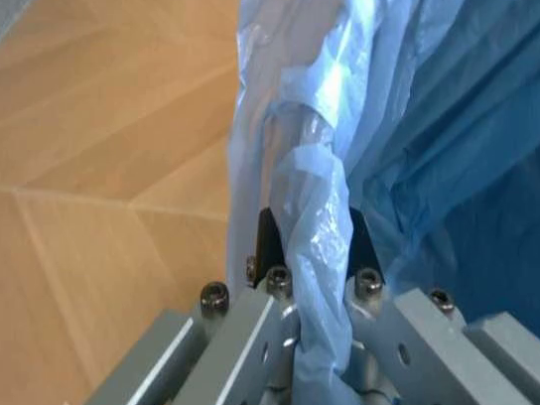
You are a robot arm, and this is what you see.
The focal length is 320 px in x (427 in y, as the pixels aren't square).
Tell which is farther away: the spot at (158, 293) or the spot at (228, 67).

spot at (228, 67)

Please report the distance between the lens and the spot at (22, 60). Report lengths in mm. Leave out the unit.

691

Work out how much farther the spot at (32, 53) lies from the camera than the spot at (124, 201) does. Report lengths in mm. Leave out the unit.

155

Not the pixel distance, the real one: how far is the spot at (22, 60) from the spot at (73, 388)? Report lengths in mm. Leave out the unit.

563

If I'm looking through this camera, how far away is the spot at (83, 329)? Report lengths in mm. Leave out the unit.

451

